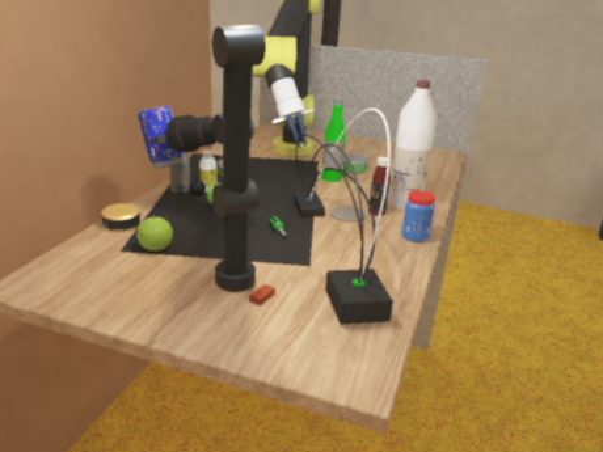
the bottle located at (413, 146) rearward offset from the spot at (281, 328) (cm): 42
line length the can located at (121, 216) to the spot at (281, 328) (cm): 50
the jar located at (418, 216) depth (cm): 121
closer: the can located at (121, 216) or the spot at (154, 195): can located at (121, 216)
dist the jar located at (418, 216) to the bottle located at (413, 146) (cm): 22
